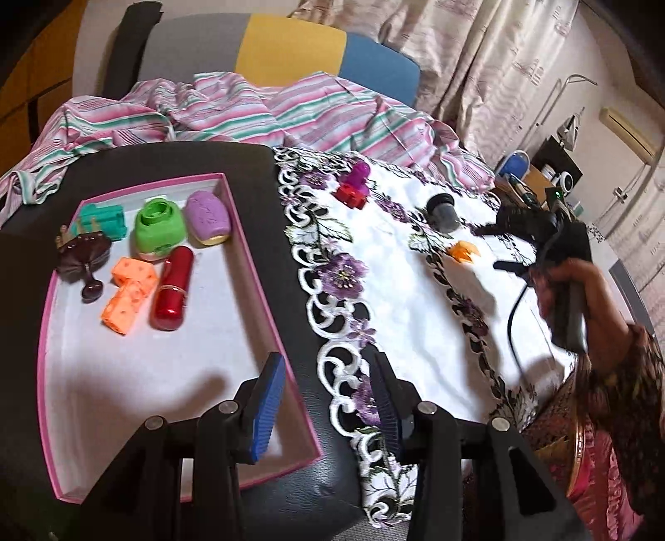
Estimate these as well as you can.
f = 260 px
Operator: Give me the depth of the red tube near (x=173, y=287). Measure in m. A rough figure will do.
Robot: Estimated at 0.16 m.
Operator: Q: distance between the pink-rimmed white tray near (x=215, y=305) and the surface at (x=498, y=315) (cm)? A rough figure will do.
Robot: About 36 cm apart.
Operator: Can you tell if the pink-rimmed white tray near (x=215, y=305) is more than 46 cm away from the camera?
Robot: no
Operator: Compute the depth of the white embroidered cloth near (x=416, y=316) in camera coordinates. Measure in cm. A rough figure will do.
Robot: 25 cm.
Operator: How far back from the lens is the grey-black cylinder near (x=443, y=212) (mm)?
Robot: 389 mm, roughly.
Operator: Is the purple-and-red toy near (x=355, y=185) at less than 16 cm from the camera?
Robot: no
